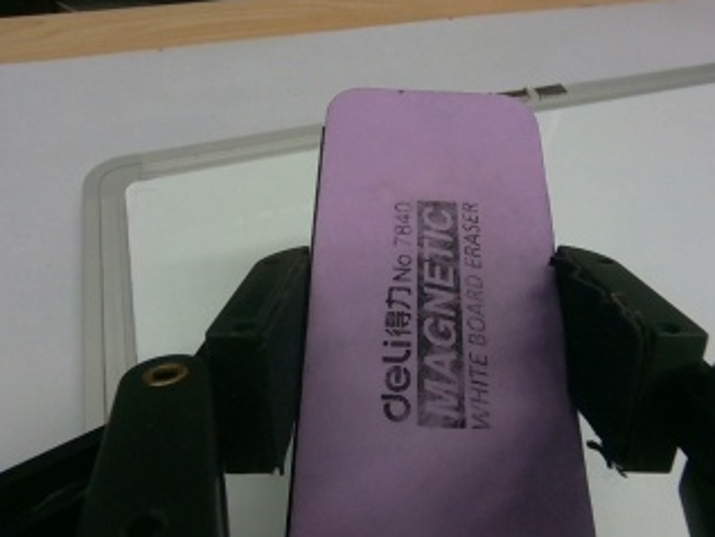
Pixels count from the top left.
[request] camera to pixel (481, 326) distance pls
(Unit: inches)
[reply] 3.3
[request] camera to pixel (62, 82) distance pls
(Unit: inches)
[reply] 11.4
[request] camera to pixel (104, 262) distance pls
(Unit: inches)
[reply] 8.2
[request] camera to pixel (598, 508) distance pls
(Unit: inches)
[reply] 6.1
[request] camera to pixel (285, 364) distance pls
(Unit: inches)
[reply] 3.0
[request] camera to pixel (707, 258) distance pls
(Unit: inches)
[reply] 8.5
